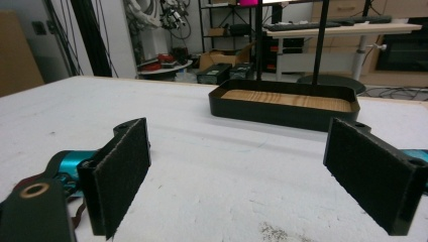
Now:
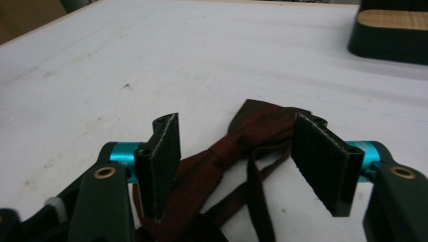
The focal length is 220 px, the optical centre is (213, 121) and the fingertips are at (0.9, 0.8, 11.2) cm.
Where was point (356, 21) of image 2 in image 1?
[211, 94]
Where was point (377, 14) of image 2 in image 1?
[237, 92]
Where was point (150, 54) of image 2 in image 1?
[81, 114]
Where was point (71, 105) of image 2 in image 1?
[1, 145]
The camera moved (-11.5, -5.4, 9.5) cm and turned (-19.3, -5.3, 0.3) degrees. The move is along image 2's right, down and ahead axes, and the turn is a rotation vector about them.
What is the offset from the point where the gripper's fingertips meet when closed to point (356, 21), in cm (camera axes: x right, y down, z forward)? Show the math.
Match in image 1: (211, 94)
Lens distortion: small
With the camera's turn undone = (211, 94) rotated by (19.3, 5.3, -0.3) degrees = (232, 12)
Disparity in x = 232 - 356 = -124 px
Pixels from centre = 232 - 213 = 19 px
Depth = (focal length · move right - pixels from centre · move ahead) / disparity = (220 · (-11.5) - 19 · 9.5) / (-124) = (-2530 - 180.5) / (-124) = -2710.5 / (-124) = 21.9 cm
Right of the camera ≈ 14.5 cm
Down from the camera ≈ -10.1 cm
Offset = (right, down, depth) - fingertips = (14.5, -10.1, 21.9) - (0.9, 0.8, 11.2) = (13.6, -10.9, 10.7) cm
Would the fingertips close on that exact spot? no
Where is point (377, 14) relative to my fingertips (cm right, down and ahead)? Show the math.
Match in image 1: (237, 92)
Lens distortion: small
With the camera's turn undone = (237, 92) rotated by (19.3, 5.3, -0.3) degrees = (262, 8)
Disparity in x = 262 - 377 = -115 px
Pixels from centre = 262 - 213 = 49 px
Depth = (focal length · move right - pixels from centre · move ahead) / disparity = (220 · (-11.5) - 49 · 9.5) / (-115) = (-2530 - 465.5) / (-115) = -2995.5 / (-115) = 26.0 cm
Right of the camera ≈ 19.6 cm
Down from the camera ≈ -12.9 cm
Offset = (right, down, depth) - fingertips = (19.6, -12.9, 26.0) - (0.9, 0.8, 11.2) = (18.7, -13.7, 14.8) cm
Would the fingertips close on that exact spot? no
